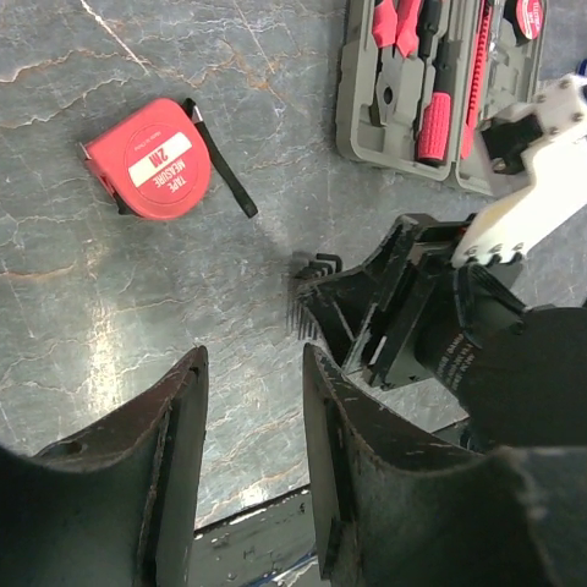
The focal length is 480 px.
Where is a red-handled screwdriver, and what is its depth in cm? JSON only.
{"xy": [437, 121], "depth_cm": 38.4}
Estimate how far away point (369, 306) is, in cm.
25.2
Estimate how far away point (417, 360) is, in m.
0.253
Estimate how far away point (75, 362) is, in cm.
26.3
